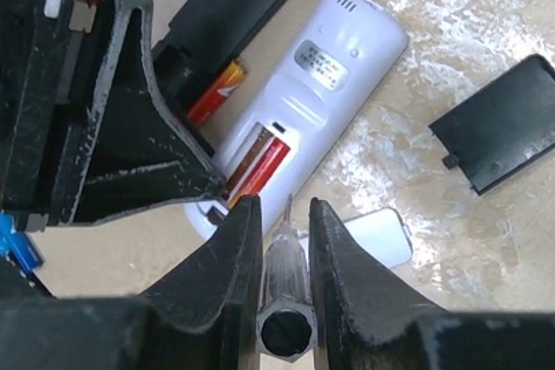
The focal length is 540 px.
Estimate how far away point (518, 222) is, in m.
0.240
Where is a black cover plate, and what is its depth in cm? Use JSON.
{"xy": [524, 113], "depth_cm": 23.1}
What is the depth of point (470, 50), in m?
0.241
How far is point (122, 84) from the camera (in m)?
0.191
